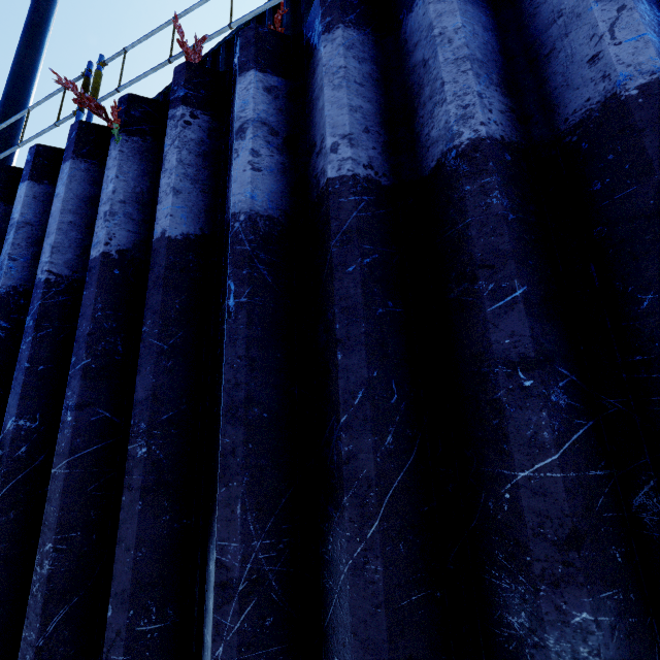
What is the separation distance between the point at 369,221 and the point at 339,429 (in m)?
0.81

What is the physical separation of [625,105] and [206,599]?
2.23 meters

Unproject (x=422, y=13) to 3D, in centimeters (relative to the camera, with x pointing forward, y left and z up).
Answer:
(146, -41, 140)

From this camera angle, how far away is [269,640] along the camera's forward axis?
43.3 inches

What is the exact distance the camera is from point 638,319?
37.6 inches

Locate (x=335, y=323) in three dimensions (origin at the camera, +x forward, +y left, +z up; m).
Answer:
(1.22, -0.02, 0.02)

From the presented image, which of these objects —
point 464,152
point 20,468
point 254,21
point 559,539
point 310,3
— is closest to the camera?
point 559,539

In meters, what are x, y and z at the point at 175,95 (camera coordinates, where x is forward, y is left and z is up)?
(1.99, 0.93, 1.42)

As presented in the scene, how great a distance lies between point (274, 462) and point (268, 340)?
0.48 meters

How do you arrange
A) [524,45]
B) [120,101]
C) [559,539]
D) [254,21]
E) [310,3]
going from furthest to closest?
1. [254,21]
2. [310,3]
3. [120,101]
4. [524,45]
5. [559,539]

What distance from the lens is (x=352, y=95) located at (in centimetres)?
149

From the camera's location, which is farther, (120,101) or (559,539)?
(120,101)

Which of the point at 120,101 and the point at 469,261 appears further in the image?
the point at 120,101

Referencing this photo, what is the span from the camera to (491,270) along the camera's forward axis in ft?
3.45

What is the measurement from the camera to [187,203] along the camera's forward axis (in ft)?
5.86

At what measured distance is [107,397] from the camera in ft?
5.57

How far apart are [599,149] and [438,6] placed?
0.94 metres

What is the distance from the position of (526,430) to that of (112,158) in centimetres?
263

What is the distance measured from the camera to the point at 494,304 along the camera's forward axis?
3.36 feet

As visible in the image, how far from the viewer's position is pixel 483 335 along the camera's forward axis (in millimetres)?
1032

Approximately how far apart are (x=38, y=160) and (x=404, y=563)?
3536mm

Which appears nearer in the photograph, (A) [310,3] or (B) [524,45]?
(B) [524,45]

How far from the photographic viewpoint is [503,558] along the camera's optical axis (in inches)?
35.9
